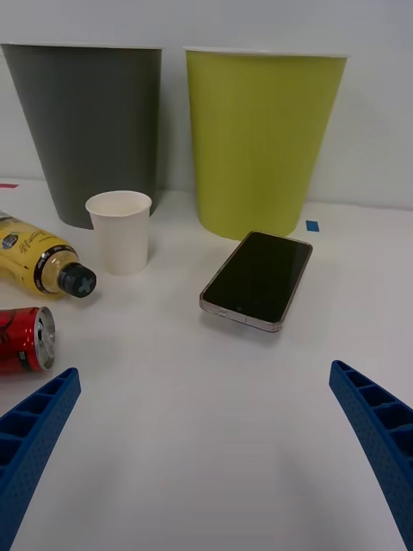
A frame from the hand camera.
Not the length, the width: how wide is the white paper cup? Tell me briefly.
58 mm, roughly.
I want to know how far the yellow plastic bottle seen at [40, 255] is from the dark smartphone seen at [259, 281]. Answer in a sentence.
They're about 218 mm apart.
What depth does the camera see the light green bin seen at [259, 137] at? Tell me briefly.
Roughly 393 mm from the viewpoint.
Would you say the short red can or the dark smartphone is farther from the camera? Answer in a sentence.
The farther one is the dark smartphone.
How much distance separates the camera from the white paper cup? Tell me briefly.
About 361 mm.
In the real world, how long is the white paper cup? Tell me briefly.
100 mm.
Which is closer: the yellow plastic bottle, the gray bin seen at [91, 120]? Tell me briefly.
Should be the yellow plastic bottle.
